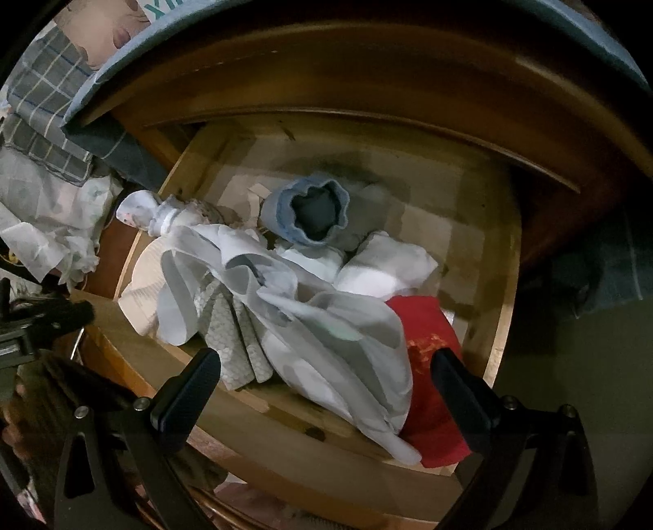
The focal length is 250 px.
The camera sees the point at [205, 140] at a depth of 26.4 cm.
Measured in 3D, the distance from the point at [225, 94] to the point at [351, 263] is 16.1 cm.
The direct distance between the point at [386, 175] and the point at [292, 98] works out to 16.9 cm.
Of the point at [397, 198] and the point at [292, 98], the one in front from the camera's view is the point at [292, 98].
